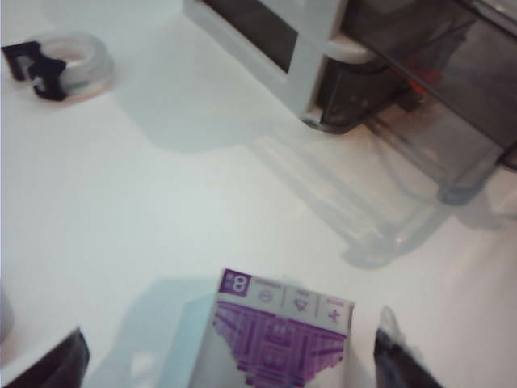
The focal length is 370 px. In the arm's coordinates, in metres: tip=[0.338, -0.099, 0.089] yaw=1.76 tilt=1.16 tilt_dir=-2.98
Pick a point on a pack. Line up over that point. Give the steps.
Pack: at (283, 331)
Where the gripper would land: (228, 371)
Error right in the picture ≈ 0.018 m
Error up in the picture ≈ 0.014 m
Picture right, in the arm's axes = (cos(yaw), sin(yaw)) = (cos(1.76), sin(1.76)) = (-0.188, 0.982)
Picture up, in the arm's axes = (-sin(yaw), cos(yaw)) = (-0.982, -0.188)
Move = error right · picture right + error up · picture up = 0.018 · (-0.188, 0.982) + 0.014 · (-0.982, -0.188) = (-0.017, 0.015) m
Target = tip + move = (0.338, -0.099) + (-0.017, 0.015) = (0.321, -0.084) m
Distance to move = √((-0.017)² + 0.015²) = 0.023 m
Lined up to begin with (within 0.02 m)? 0.023 ≥ 0.02, so no
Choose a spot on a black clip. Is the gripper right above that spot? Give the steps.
Black clip: at (50, 75)
Where the gripper would land: (228, 371)
Error right in the picture ≈ -0.115 m
Error up in the picture ≈ 0.154 m
Picture right, in the arm's axes = (cos(yaw), sin(yaw)) = (cos(1.76), sin(1.76)) = (-0.188, 0.982)
Picture up, in the arm's axes = (-sin(yaw), cos(yaw)) = (-0.982, -0.188)
Move = error right · picture right + error up · picture up = -0.115 · (-0.188, 0.982) + 0.154 · (-0.982, -0.188) = (-0.130, -0.142) m
Target = tip + move = (0.338, -0.099) + (-0.130, -0.142) = (0.208, -0.241) m
Distance to move = √((-0.130)² + (-0.142)²) = 0.193 m
Lined up (within 0.02 m)? 0.193 ≥ 0.02, so no
